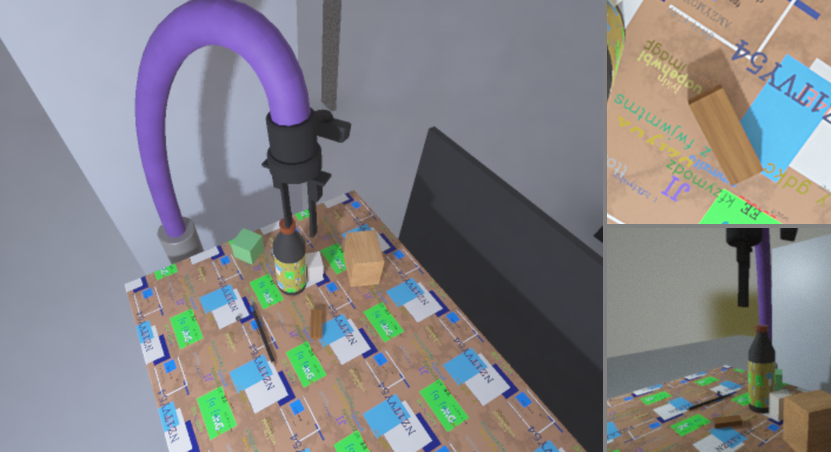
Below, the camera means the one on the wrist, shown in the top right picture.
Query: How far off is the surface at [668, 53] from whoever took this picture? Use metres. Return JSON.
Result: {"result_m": 0.378}
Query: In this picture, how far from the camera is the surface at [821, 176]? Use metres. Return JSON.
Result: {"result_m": 0.409}
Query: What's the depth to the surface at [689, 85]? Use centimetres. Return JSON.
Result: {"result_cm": 38.5}
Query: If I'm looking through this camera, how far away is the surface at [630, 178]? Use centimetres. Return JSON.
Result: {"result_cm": 39.7}
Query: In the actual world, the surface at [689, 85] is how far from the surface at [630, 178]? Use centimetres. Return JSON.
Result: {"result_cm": 7.2}
